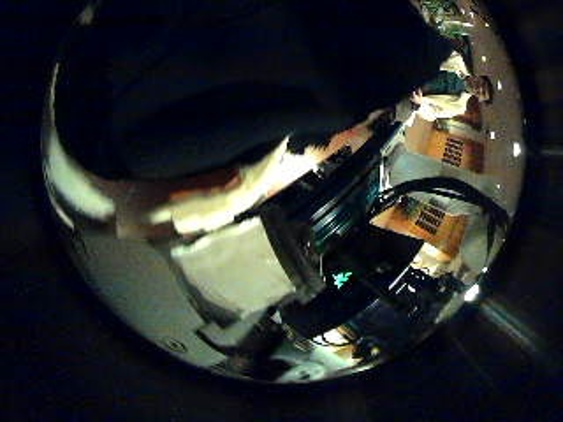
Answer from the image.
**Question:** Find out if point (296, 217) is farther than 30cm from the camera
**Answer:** nope

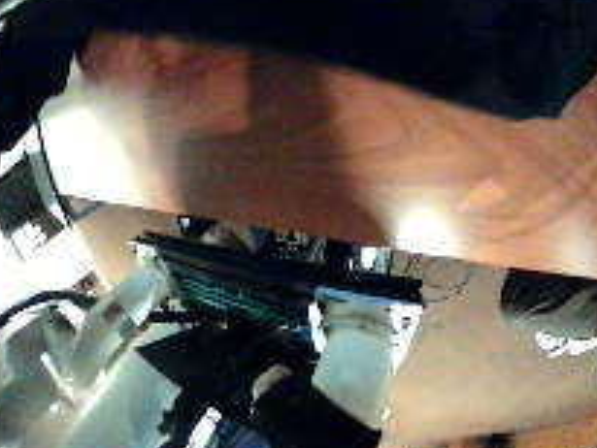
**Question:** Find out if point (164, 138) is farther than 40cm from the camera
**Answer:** nope

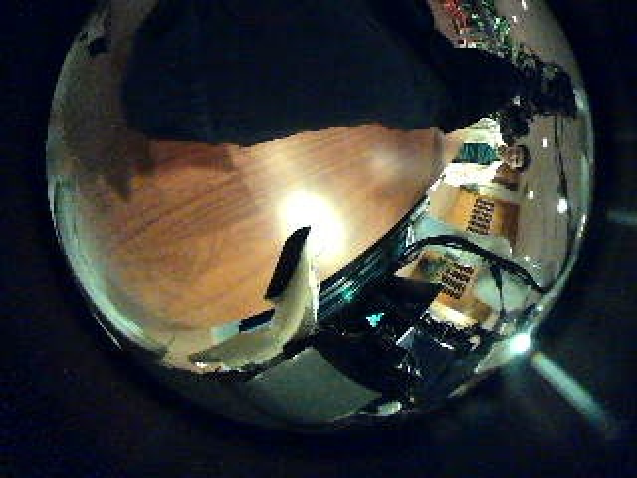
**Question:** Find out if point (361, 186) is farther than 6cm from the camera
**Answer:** yep

